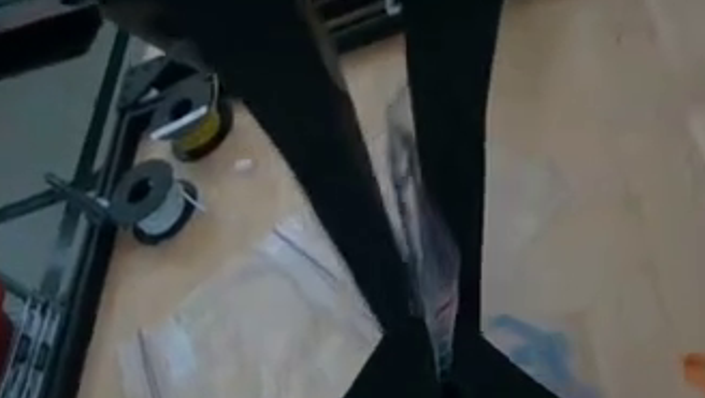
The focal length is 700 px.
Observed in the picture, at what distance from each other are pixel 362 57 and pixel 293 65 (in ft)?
1.674

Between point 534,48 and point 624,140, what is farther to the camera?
point 534,48

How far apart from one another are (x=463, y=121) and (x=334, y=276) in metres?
0.381

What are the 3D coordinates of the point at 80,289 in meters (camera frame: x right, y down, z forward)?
(-0.228, 0.076, 0.590)

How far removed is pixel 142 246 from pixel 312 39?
0.526 metres

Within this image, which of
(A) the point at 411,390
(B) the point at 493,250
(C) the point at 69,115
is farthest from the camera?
(C) the point at 69,115

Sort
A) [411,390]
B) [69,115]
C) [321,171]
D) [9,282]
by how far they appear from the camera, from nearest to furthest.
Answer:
[411,390] → [321,171] → [9,282] → [69,115]

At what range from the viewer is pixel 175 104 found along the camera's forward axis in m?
0.652

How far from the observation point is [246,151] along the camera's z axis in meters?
0.619

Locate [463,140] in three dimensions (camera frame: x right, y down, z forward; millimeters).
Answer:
(19, -10, 117)

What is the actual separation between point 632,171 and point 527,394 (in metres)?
0.386

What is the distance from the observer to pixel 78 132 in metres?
2.304

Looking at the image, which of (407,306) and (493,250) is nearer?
(407,306)

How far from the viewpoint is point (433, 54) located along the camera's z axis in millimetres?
115

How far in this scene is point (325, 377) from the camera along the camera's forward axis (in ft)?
1.464

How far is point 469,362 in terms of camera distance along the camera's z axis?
3.41 inches

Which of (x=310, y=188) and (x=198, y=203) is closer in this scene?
(x=310, y=188)

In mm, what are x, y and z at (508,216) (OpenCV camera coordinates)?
(102, 11, 451)

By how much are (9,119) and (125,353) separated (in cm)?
234.0

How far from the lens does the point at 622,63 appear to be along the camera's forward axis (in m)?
0.481

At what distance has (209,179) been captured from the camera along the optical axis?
2.034ft

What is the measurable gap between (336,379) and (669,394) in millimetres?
198

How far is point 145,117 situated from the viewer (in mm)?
696
